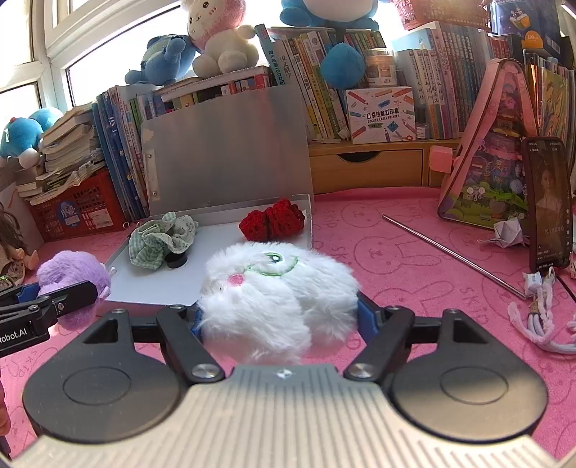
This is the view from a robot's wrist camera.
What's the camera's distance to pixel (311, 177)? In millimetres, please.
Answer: 419 mm.
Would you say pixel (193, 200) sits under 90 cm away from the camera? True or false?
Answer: True.
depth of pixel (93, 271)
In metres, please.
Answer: 0.179 m.
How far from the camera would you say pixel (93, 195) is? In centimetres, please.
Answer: 47.9 cm.
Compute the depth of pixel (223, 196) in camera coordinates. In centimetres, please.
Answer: 45.7 cm.
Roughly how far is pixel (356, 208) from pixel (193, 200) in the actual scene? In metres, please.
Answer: 0.286 m.
